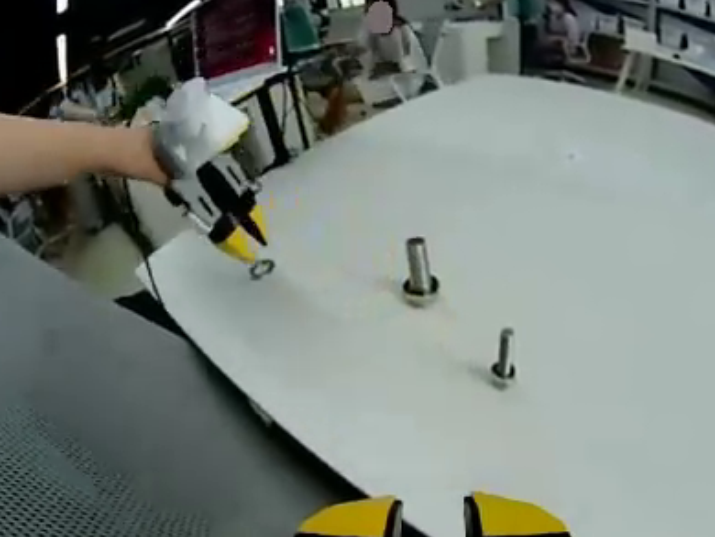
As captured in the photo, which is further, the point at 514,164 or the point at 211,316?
the point at 514,164

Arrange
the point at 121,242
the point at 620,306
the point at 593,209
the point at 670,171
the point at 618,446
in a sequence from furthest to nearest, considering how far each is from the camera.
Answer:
the point at 121,242
the point at 670,171
the point at 593,209
the point at 620,306
the point at 618,446

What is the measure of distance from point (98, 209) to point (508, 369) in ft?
14.272

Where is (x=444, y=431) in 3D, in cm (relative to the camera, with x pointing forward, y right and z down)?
(26.5, 6.3, 12.1)

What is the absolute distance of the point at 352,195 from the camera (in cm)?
58.7

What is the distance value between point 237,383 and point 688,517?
403 mm

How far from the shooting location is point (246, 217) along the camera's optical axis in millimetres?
435

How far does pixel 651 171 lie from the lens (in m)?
0.510

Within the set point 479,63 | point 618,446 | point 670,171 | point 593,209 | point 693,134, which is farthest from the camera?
point 479,63

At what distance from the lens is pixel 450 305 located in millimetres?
365

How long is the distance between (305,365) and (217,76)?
860 millimetres

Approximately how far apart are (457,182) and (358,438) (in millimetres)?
409

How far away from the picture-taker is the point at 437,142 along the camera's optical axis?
69.7cm

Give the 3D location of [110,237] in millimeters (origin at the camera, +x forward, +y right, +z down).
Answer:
(3114, -2320, -377)

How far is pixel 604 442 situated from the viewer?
22.0 centimetres

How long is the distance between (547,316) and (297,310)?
25.3 cm

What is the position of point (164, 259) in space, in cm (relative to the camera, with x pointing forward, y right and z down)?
(59.7, -32.5, -2.5)

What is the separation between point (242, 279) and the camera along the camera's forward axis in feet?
1.595

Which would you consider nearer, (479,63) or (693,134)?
(693,134)

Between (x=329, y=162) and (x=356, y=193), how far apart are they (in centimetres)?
16.5

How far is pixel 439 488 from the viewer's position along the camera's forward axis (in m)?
0.231

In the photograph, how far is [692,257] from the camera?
0.340m

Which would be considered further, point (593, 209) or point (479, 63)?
point (479, 63)
